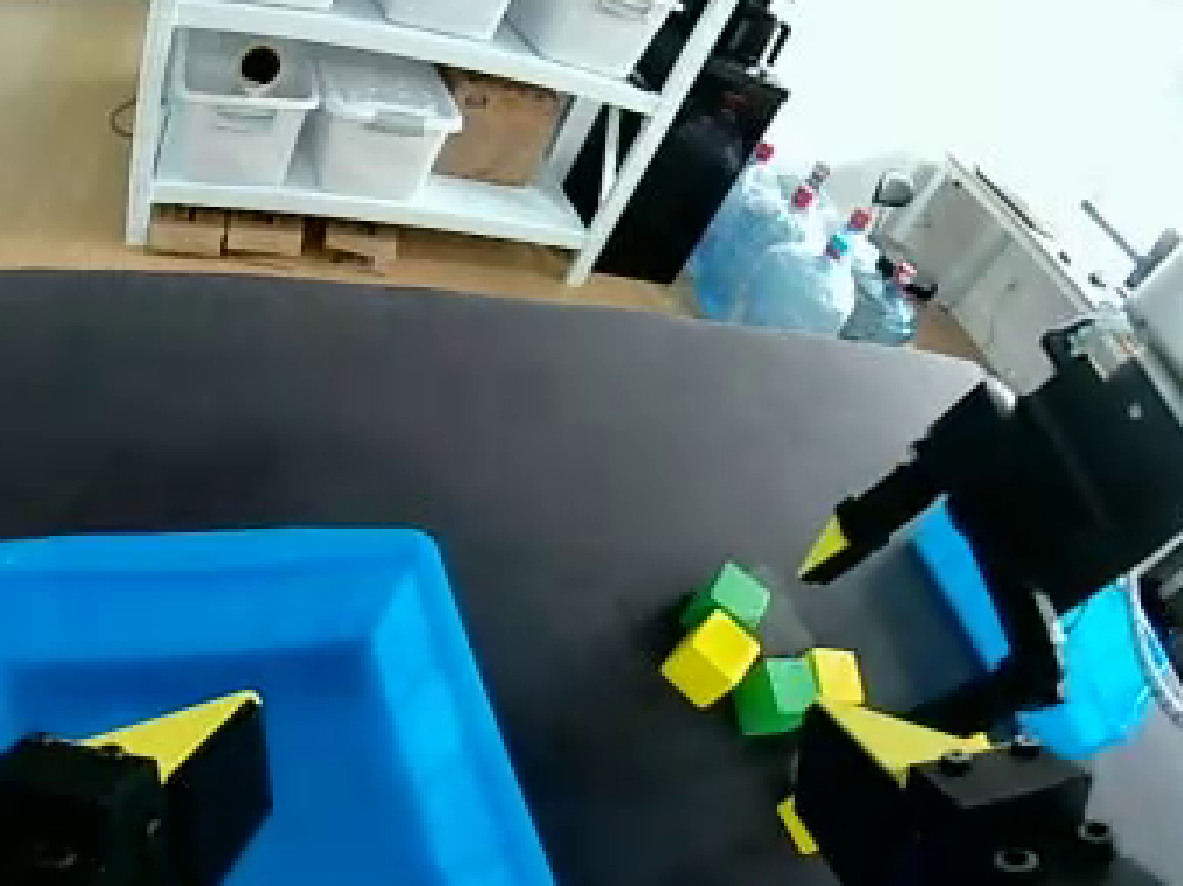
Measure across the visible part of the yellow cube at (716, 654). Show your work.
True span: about 4.3 cm
Edge pixels: (680, 691), (745, 627)
Span in the image = sqrt((745 - 680)^2 + (691 - 627)^2) = 91 px
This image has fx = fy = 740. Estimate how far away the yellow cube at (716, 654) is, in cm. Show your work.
Depth = focal length * true span / span in the image = 740 * 4.3 / 91 = 35.0 cm
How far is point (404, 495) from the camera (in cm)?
34.9
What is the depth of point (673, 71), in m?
1.488
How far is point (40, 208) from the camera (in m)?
1.343
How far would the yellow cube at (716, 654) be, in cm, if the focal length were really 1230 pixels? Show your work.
Depth = focal length * true span / span in the image = 1230 * 4.3 / 91 = 58.1 cm
